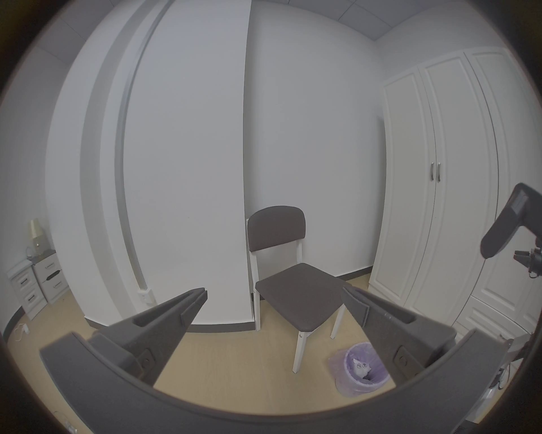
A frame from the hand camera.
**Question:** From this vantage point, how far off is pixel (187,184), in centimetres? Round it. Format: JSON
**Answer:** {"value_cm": 60}

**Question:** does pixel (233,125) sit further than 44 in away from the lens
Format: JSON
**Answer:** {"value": false}

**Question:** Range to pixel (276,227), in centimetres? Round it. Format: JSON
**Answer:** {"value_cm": 75}

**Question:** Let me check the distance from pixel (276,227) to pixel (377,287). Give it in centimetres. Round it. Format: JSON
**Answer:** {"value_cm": 108}

